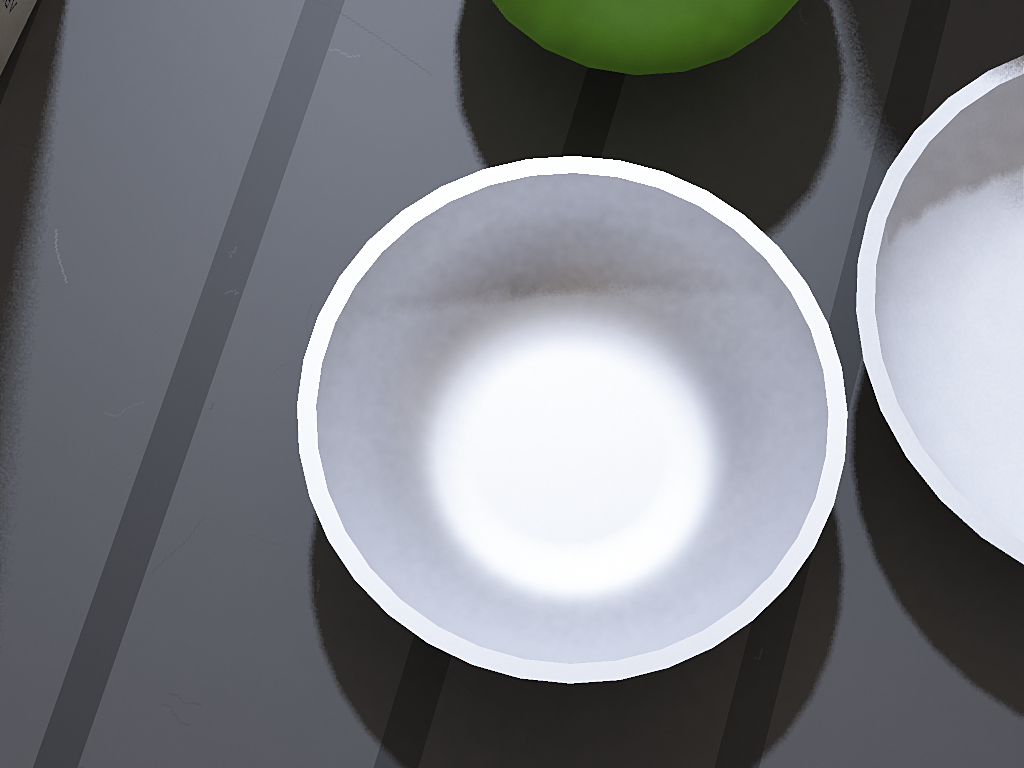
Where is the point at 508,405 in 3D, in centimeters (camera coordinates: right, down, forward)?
(-0.1, 0.4, 35.3)

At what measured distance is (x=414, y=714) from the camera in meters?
0.341

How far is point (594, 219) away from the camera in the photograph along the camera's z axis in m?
0.349

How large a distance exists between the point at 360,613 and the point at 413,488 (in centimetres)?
2.3

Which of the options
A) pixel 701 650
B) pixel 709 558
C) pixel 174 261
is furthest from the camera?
pixel 174 261

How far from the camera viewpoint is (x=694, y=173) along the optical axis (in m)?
0.370

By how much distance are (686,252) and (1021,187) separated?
62 millimetres

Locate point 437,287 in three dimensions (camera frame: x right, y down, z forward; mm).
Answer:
(-13, -16, 350)

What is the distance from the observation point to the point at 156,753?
0.339 m

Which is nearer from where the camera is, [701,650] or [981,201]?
[701,650]

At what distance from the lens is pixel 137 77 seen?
1.233 feet

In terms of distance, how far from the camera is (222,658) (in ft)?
1.128

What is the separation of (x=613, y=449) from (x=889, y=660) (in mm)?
58

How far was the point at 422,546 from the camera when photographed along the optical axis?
34.0 cm

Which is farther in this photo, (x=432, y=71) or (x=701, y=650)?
(x=432, y=71)

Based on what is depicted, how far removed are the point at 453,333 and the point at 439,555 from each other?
39 mm

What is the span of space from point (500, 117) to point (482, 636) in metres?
0.100

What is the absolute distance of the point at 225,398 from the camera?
0.357 meters

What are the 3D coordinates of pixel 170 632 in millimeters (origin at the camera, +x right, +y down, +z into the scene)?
(-57, 41, 345)

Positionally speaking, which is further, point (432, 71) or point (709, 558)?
point (432, 71)

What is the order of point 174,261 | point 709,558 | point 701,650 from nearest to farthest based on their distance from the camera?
point 701,650 < point 709,558 < point 174,261

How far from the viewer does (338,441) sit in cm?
33.5

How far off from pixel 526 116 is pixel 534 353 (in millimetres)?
47
